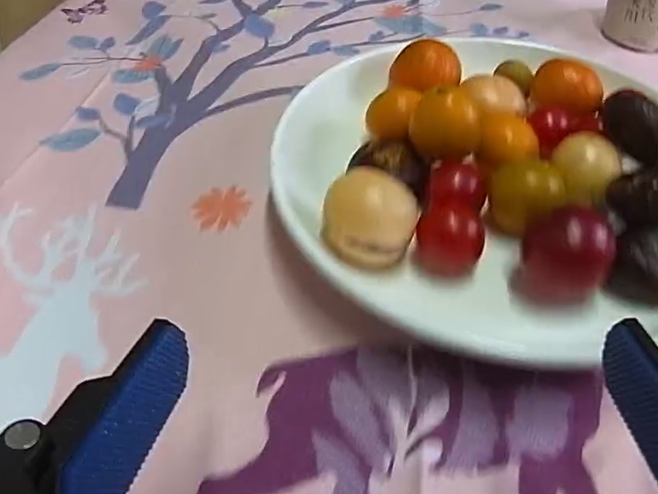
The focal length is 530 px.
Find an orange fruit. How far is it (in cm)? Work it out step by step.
Location: (427, 64)
Opposite edges: (391, 65), (460, 65)
Apparent span = 460 - 391 = 69 px
Real span ≈ 4.2 cm
Depth = focal length × real span / apparent span = 530 × 4.2 / 69 = 32.3 cm
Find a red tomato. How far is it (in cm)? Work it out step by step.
Location: (451, 238)
Opposite edges: (449, 201), (449, 276)
Apparent span = 276 - 201 = 75 px
Real span ≈ 3.2 cm
Depth = focal length × real span / apparent span = 530 × 3.2 / 75 = 22.6 cm
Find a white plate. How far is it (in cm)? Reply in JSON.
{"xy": [475, 314], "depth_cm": 21.1}
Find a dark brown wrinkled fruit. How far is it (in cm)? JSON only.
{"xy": [637, 122], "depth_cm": 27.7}
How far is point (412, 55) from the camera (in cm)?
31.3
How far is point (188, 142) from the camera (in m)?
0.313
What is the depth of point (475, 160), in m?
0.263
